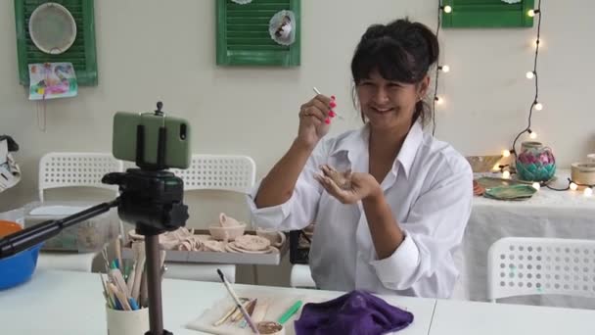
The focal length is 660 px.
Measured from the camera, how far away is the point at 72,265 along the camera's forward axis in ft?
7.96

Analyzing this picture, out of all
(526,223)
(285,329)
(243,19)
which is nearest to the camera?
(285,329)

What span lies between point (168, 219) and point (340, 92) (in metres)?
2.27

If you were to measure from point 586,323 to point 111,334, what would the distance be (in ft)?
3.13

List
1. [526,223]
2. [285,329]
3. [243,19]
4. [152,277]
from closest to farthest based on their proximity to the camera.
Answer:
[152,277], [285,329], [526,223], [243,19]

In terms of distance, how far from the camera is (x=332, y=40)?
2840mm

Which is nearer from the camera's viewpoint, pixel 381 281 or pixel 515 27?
pixel 381 281

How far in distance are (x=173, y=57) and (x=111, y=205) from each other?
7.90ft

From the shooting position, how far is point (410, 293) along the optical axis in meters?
1.57

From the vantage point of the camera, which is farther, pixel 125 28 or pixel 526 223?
pixel 125 28

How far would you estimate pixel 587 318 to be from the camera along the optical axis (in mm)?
1396

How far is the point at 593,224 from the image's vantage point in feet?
7.43

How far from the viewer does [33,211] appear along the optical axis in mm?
2482

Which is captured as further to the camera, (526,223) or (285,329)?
(526,223)

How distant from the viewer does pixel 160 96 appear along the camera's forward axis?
3.04 meters

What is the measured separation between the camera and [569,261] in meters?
1.68

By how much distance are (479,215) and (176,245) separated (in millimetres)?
1109

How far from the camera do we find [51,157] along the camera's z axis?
10.00ft

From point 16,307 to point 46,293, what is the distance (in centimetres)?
9

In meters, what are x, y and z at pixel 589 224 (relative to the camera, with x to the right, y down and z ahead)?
(1.00, 0.20, 2.27)

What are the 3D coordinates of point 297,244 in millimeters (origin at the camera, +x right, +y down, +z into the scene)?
(2, 300, 2580)

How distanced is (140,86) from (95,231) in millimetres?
824

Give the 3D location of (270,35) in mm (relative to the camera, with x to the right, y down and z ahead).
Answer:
(-116, -568, 2855)
